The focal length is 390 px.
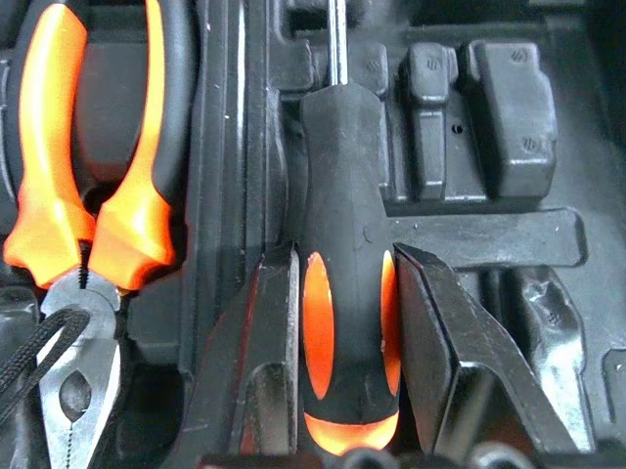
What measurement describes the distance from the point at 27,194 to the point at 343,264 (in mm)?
84

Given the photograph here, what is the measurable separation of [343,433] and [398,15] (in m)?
0.130

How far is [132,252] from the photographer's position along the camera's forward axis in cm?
9.6

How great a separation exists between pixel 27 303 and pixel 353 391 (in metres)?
0.085

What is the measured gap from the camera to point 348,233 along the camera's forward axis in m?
0.084

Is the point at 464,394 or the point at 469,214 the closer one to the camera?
the point at 464,394

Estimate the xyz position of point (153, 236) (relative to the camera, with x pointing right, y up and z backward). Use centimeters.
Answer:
(-4.0, 0.0, -9.8)

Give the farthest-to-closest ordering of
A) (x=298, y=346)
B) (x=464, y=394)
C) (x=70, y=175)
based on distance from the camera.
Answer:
1. (x=70, y=175)
2. (x=298, y=346)
3. (x=464, y=394)

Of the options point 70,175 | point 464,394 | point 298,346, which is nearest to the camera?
point 464,394

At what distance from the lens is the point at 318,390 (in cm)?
8.1

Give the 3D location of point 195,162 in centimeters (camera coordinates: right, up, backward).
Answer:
(-3.1, 1.9, -10.2)

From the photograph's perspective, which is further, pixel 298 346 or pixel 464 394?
pixel 298 346

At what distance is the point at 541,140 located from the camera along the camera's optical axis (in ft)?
0.358

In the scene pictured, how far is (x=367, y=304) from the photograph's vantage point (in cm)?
8.0

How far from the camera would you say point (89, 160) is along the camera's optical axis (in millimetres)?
111

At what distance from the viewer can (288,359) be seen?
0.199 ft

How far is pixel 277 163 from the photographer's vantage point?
0.109m

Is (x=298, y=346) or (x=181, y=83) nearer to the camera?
(x=298, y=346)

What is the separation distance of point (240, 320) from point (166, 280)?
38 millimetres

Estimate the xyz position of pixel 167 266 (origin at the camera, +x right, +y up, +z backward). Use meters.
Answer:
(-0.038, -0.008, -0.101)

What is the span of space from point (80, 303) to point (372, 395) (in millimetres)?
73

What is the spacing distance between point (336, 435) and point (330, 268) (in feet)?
0.115

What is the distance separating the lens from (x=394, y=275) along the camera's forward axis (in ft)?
0.287
